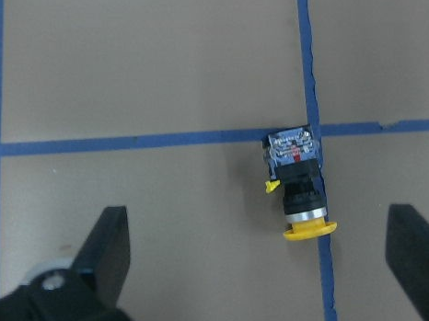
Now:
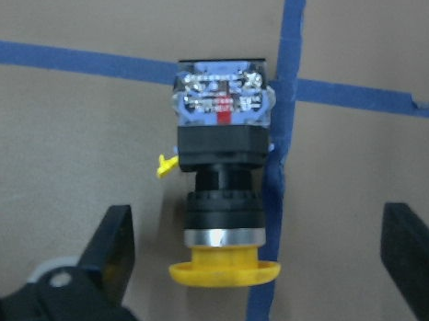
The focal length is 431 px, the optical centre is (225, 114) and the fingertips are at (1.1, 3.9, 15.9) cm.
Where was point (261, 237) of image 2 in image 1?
[324, 211]
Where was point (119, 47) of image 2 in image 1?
[222, 125]
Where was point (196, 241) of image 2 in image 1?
[293, 219]
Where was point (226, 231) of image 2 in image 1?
[308, 212]
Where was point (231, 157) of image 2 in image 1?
[305, 176]
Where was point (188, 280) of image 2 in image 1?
[293, 238]
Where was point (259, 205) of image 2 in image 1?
[321, 196]
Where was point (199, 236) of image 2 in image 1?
[295, 217]
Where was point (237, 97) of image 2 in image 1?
[301, 147]
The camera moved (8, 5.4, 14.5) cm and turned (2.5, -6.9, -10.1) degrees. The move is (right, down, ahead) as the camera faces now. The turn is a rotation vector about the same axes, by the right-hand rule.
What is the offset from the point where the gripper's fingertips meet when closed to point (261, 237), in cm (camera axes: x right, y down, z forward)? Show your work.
Match in image 1: (324, 211)
Lens distortion: small
Corrected for the turn = (324, 211) rotated by (-2.5, 6.9, 10.1) degrees = (360, 256)
Shift in x = 360 − 261 = 99 px
Pixels from centre = 360 − 225 = 135 px
Depth = (focal length × move right − pixels from centre × move ahead) / shift = (431 × 8 − 135 × 14.5) / 99 = (3448 − 1957.5) / 99 = 1490.5 / 99 = 15.1 cm
Right of the camera = (x − centre x) × depth / focal length = (261 − 225) × 15.1 / 431 = 1.3 cm
Down from the camera = (y − centre y) × depth / focal length = (237 − 114) × 15.1 / 431 = 4.3 cm
Offset = (right, down, depth) − fingertips = (1.3, 4.3, 15.1) − (1.1, 3.9, 15.9) = (0.2, 0.4, -0.8) cm
Is that point where the fingertips would close? yes
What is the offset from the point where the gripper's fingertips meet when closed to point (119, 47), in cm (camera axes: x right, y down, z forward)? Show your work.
Match in image 1: (222, 125)
Lens distortion: small
Corrected for the turn = (222, 125) rotated by (-2.5, 6.9, 10.1) degrees = (270, 148)
Shift in x = 270 − 119 = 151 px
Pixels from centre = 270 − 225 = 45 px
Depth = (focal length × move right − pixels from centre × move ahead) / shift = (431 × 8 − 45 × 14.5) / 151 = (3448 − 652.5) / 151 = 2795.5 / 151 = 18.5 cm
Right of the camera = (x − centre x) × depth / focal length = (119 − 225) × 18.5 / 431 = -4.5 cm
Down from the camera = (y − centre y) × depth / focal length = (47 − 114) × 18.5 / 431 = -2.9 cm
Offset = (right, down, depth) − fingertips = (-4.5, -2.9, 18.5) − (1.1, 3.9, 15.9) = (-5.6, -6.8, 2.6) cm
Is that point where the fingertips would close? no
